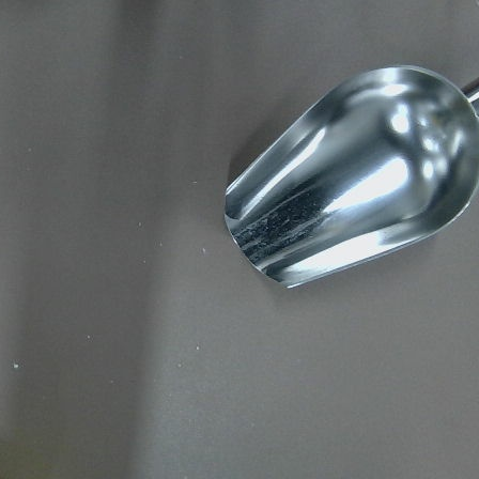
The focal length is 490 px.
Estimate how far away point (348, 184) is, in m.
0.28
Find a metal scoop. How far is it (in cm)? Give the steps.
Pixel: (358, 174)
Edges: (368, 72), (433, 234)
Span in the image = sqrt((433 - 368)^2 + (234 - 72)^2) = 175 px
Real span: about 9.5 cm
Depth = focal length * real span / span in the image = 490 * 9.5 / 175 = 26.6 cm
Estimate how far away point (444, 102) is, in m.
0.26
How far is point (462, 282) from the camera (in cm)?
30.7
